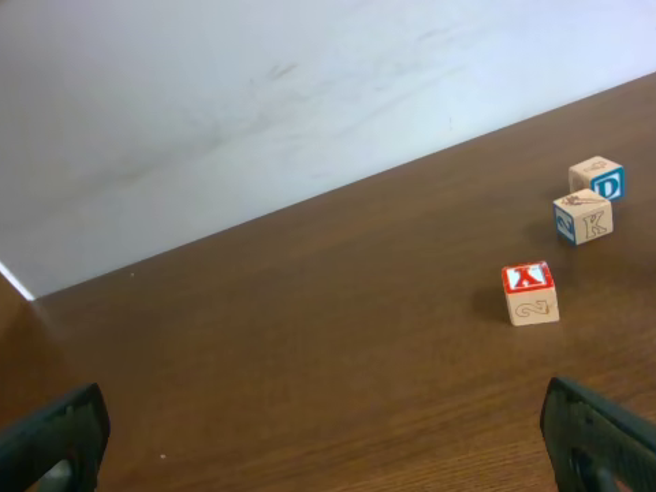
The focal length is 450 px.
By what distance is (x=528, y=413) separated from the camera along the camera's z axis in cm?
25.7

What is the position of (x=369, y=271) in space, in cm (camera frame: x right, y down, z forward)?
(4.1, 2.5, 43.5)

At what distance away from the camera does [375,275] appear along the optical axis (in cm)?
42.7

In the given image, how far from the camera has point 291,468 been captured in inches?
11.21

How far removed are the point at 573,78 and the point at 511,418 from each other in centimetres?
48.7

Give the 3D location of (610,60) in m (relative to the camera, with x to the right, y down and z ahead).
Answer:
(0.357, -0.234, 0.556)

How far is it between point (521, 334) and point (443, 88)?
37.2 cm

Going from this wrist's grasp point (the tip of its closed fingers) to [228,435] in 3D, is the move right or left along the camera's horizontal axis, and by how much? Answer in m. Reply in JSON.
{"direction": "left", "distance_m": 0.072}

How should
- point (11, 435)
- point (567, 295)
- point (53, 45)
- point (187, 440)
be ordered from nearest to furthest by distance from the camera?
point (11, 435) → point (567, 295) → point (187, 440) → point (53, 45)

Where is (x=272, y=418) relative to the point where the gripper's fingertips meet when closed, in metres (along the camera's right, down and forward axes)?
(-0.040, 0.093, 0.230)

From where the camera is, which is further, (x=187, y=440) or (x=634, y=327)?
(x=187, y=440)

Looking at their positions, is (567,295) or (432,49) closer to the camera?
(567,295)

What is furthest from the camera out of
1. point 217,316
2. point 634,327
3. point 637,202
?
point 217,316

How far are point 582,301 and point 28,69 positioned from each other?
65.2cm

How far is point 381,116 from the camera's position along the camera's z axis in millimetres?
584

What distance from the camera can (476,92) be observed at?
0.57 m

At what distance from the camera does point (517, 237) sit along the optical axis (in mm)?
395

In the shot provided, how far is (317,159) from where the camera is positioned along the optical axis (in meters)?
0.61

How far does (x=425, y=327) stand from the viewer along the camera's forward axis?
1.133 feet

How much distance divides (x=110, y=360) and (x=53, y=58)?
1.223 feet

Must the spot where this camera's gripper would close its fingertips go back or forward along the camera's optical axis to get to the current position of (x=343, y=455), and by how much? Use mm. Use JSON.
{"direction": "forward", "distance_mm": 183}

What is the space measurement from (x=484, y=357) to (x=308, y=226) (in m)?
0.32

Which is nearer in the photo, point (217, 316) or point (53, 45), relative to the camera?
point (217, 316)

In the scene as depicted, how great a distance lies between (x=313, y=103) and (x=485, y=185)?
241mm

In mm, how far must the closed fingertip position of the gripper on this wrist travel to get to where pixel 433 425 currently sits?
205

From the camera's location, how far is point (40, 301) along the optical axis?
703 millimetres

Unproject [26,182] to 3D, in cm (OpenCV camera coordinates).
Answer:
(-42.2, -8.9, 61.6)
